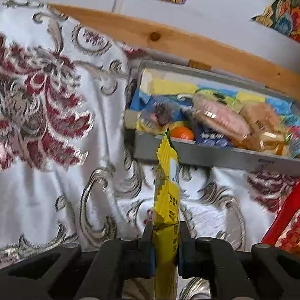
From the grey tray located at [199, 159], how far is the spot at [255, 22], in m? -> I get 0.429 m.
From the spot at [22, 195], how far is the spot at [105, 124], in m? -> I get 0.136 m.
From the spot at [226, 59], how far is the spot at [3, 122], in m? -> I get 0.447 m.
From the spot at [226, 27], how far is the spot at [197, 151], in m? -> I get 0.390 m.
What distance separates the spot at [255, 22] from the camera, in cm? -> Its depth is about 53.6 cm.
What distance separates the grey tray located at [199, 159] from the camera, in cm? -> Depth: 31.1 cm.
